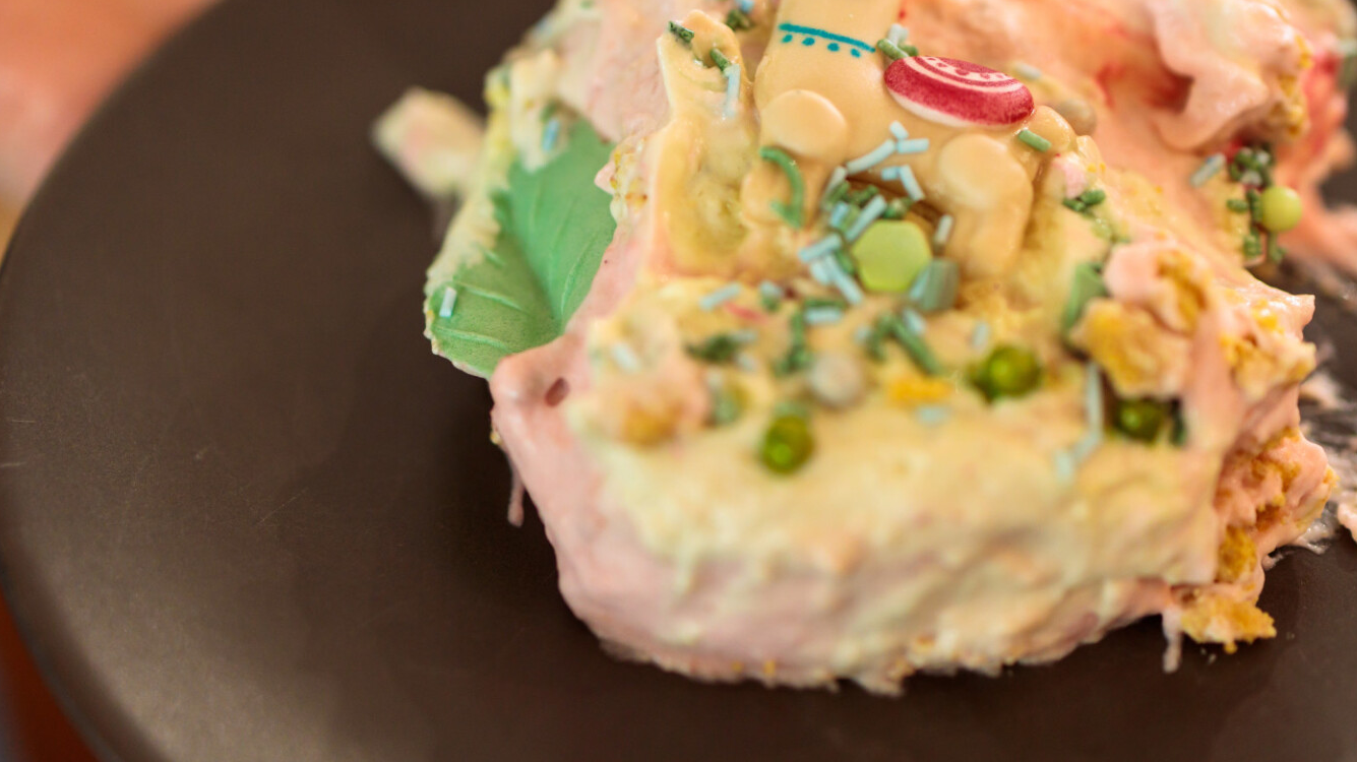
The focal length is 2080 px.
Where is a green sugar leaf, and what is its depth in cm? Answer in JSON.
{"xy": [521, 253], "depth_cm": 24.2}
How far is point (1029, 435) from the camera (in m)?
0.207
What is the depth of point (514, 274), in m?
0.239
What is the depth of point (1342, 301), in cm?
25.9
